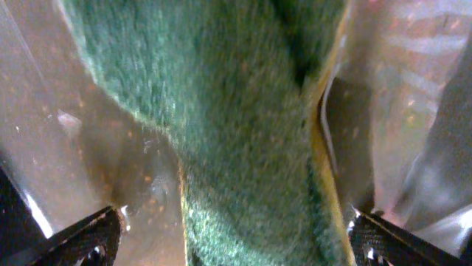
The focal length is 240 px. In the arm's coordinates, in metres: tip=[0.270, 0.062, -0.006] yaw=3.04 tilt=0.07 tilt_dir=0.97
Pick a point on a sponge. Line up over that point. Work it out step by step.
Sponge: pixel (202, 63)
Where the gripper would land: (233, 220)
Gap right in the picture ≈ -0.009 m
Gap up in the picture ≈ 0.061 m
Picture right, in the arm's axes = (cos(yaw), sin(yaw)) = (cos(3.04), sin(3.04)) = (-0.995, 0.101)
Picture up, in the arm's axes = (-sin(yaw), cos(yaw)) = (-0.101, -0.995)
Move = gap right * picture right + gap up * picture up = -0.009 * (-0.995, 0.101) + 0.061 * (-0.101, -0.995) = (0.003, -0.062) m
New position = tip + move = (0.270, 0.062) + (0.003, -0.062) = (0.273, 0.000) m
Distance to move = sqrt(0.003^2 + (-0.062)^2) = 0.062 m
Already lined up (within 0.02 m)? 0.062 >= 0.02, so no
